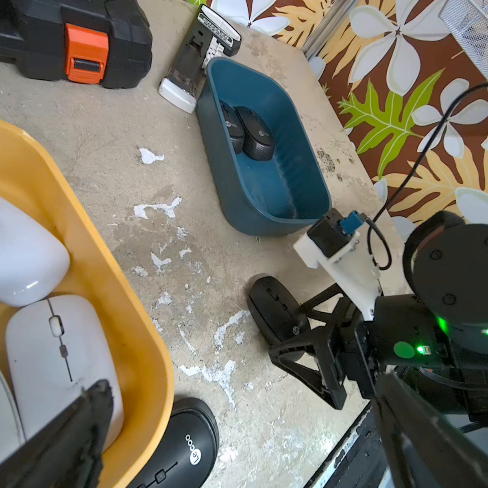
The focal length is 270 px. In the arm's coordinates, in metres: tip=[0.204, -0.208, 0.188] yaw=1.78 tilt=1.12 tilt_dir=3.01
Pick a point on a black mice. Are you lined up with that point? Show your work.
Black mice: at (260, 143)
Where the gripper would land, going straight down: (140, 405)
Error right in the picture ≈ 0.112 m
Error up in the picture ≈ 0.327 m
Picture right, in the arm's axes = (cos(yaw), sin(yaw)) = (cos(1.78), sin(1.78)) = (-0.208, 0.978)
Picture up, in the arm's axes = (-sin(yaw), cos(yaw)) = (-0.978, -0.208)
Move = error right × picture right + error up × picture up = 0.112 × (-0.208, 0.978) + 0.327 × (-0.978, -0.208) = (-0.343, 0.042) m
New position = tip + move = (0.204, -0.208) + (-0.343, 0.042) = (-0.139, -0.166) m
Length of the move = √((-0.343)² + 0.042²) = 0.346 m
Lined up (within 0.02 m)? 0.346 ≥ 0.02, so no
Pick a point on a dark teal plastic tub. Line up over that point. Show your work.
Dark teal plastic tub: at (273, 194)
Where the gripper would land, going straight down: (140, 405)
Error right in the picture ≈ 0.159 m
Error up in the picture ≈ 0.276 m
Picture right, in the arm's axes = (cos(yaw), sin(yaw)) = (cos(1.78), sin(1.78)) = (-0.208, 0.978)
Picture up, in the arm's axes = (-sin(yaw), cos(yaw)) = (-0.978, -0.208)
Move = error right × picture right + error up × picture up = 0.159 × (-0.208, 0.978) + 0.276 × (-0.978, -0.208) = (-0.303, 0.098) m
New position = tip + move = (0.204, -0.208) + (-0.303, 0.098) = (-0.099, -0.110) m
Length of the move = √((-0.303)² + 0.098²) = 0.318 m
Lined up to begin with (within 0.02 m)? 0.318 ≥ 0.02, so no
